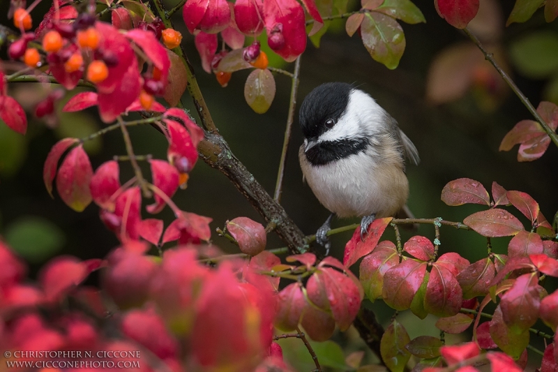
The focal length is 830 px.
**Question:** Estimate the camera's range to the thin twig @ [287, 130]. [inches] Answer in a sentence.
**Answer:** The depth of the thin twig @ [287, 130] is 14.7 in.

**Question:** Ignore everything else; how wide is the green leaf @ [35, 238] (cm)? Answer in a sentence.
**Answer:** The real width of the green leaf @ [35, 238] is roughly 2.4 cm.

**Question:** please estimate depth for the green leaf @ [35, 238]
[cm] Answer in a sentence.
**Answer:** The green leaf @ [35, 238] lies at roughly 44.1 cm from the camera.

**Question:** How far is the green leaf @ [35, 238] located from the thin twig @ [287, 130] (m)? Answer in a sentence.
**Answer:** A string stretched from the green leaf @ [35, 238] to the thin twig @ [287, 130] would measure 0.159 m.

